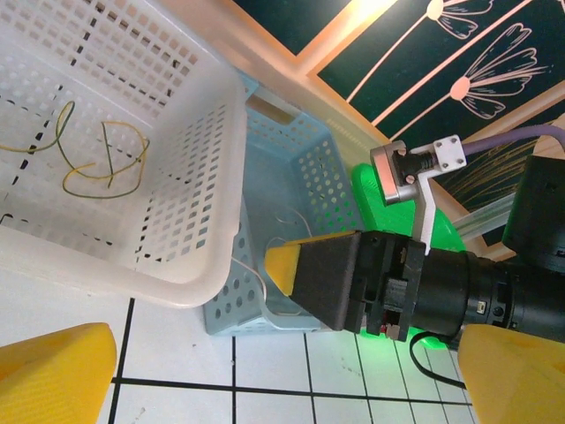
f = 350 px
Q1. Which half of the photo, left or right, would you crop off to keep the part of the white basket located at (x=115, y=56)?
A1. Right

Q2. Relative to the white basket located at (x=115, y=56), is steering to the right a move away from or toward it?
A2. Away from

